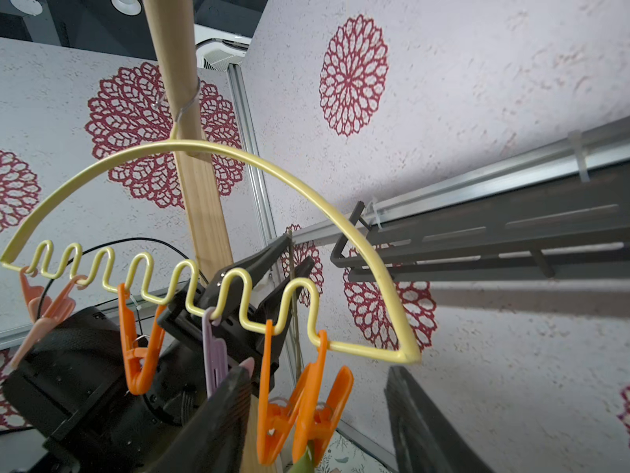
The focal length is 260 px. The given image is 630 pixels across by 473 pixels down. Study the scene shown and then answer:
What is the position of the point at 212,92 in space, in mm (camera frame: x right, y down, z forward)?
(-303, -400, 779)

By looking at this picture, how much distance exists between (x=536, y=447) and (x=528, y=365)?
97 millimetres

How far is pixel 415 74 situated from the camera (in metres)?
0.355

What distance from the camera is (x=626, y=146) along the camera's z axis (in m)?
0.197

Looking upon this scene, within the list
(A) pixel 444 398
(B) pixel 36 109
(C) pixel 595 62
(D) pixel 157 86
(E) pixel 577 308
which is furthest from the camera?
(D) pixel 157 86

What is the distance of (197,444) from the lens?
6.1 centimetres

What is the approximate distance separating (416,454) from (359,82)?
18.52 inches

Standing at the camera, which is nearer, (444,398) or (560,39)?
(560,39)

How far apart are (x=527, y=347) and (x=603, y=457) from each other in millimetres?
108

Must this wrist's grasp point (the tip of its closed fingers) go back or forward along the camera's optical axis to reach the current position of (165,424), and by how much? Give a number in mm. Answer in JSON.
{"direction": "forward", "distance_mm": 103}

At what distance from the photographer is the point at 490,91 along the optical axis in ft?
0.948

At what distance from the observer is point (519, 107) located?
0.890 feet

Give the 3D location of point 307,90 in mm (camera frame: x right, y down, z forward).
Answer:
(-16, -288, 552)

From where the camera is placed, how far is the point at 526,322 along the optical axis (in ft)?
1.003

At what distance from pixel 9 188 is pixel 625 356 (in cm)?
96.3

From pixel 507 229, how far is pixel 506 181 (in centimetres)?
5.4

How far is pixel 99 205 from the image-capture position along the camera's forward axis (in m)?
0.602

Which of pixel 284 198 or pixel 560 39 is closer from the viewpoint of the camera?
pixel 560 39

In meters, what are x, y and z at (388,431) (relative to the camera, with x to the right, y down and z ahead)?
(0.146, 0.361, 0.530)

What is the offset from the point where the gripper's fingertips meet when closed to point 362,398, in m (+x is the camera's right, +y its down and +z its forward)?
(0.102, 0.277, 0.481)

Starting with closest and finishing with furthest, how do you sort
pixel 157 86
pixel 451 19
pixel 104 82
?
1. pixel 451 19
2. pixel 104 82
3. pixel 157 86

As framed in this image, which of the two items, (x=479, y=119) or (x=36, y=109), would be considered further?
(x=36, y=109)

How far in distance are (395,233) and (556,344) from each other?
0.207 metres

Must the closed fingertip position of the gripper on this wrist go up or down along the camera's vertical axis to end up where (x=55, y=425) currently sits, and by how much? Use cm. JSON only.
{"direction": "down", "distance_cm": 7.7}

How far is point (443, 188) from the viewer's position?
12.53 inches

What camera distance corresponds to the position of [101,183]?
610mm

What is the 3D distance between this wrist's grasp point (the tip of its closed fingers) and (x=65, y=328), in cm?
20.8
